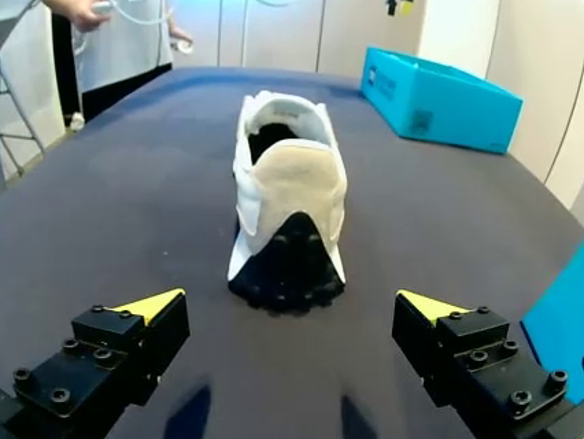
Hey, how wide's the shoe seen at <287, 264>?

70 mm

Before I go further, how long is the shoe seen at <287, 264>?

170 mm

Is it the dark insole seen at <270, 133> or the shoe seen at <287, 264> that's closer to the camera?

the shoe

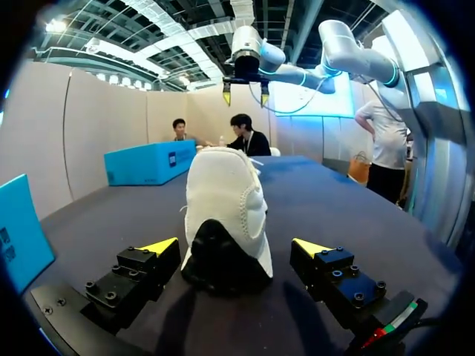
Hey, how wide's the sneaker?

61 mm

Is it the sneaker or the shoebox seen at <152, 163> that's closer to the camera?

the sneaker

